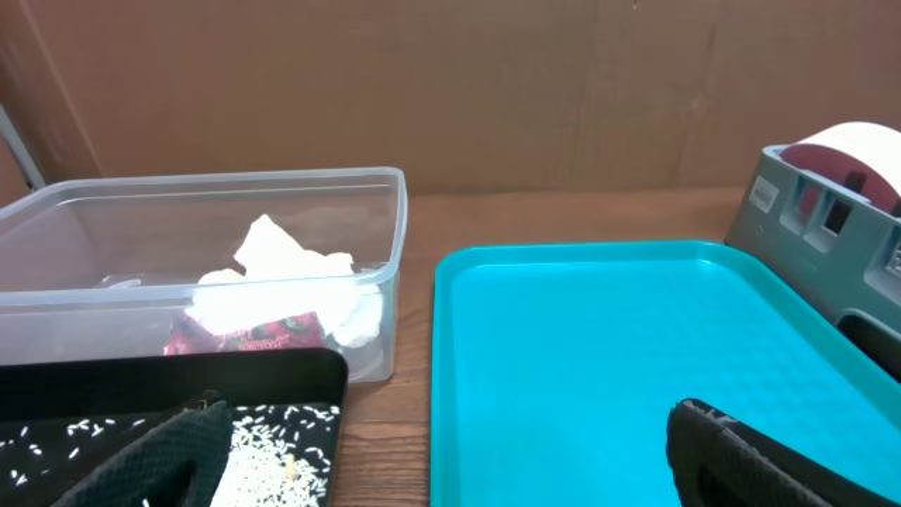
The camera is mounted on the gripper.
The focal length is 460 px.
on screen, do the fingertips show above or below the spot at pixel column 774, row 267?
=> Below.
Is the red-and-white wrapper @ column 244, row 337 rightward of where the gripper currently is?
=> No.
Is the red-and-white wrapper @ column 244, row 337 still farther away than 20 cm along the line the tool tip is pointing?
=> No.
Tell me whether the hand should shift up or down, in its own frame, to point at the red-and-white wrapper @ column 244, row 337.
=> Down.
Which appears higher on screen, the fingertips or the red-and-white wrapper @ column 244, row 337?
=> The red-and-white wrapper @ column 244, row 337.
